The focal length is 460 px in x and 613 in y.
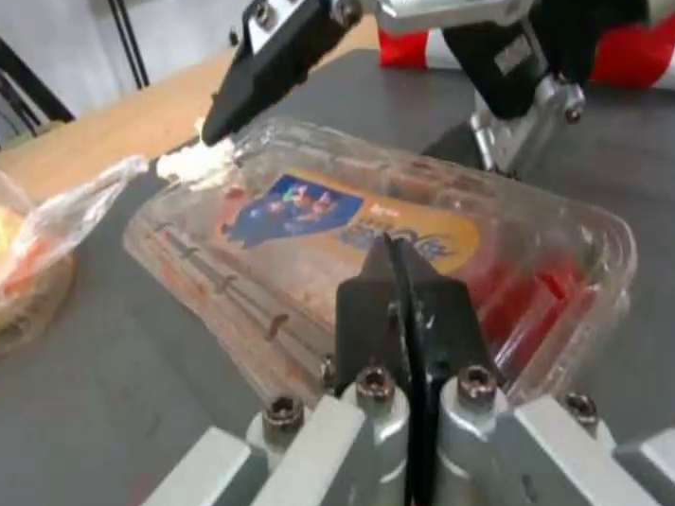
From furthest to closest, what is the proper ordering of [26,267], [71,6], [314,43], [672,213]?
[71,6], [26,267], [672,213], [314,43]

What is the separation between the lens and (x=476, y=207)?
0.23 m

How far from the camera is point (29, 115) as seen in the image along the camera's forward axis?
2004 millimetres

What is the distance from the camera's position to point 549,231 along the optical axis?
209 mm

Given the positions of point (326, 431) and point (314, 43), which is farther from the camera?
point (314, 43)

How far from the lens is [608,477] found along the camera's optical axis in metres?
0.07

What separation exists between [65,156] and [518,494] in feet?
1.72

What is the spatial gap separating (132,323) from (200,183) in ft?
0.30

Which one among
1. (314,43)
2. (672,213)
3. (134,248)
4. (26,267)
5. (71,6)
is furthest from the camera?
(71,6)

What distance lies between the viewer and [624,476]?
0.224 ft

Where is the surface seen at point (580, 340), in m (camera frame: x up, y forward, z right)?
(-0.024, 0.164, 0.089)

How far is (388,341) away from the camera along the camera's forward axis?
106mm

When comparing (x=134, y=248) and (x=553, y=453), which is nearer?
(x=553, y=453)

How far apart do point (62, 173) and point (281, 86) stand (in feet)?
1.24

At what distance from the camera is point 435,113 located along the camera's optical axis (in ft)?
1.10

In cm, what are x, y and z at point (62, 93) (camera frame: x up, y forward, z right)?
(61.6, 241.3, -141.4)

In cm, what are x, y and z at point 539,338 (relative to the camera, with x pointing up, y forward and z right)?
(-2.4, 16.8, 7.5)

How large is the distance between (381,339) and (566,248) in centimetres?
13.1

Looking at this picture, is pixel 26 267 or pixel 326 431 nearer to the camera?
pixel 326 431

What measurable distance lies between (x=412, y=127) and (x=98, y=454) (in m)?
0.24

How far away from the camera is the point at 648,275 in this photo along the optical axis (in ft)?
0.58

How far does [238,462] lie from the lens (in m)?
0.08
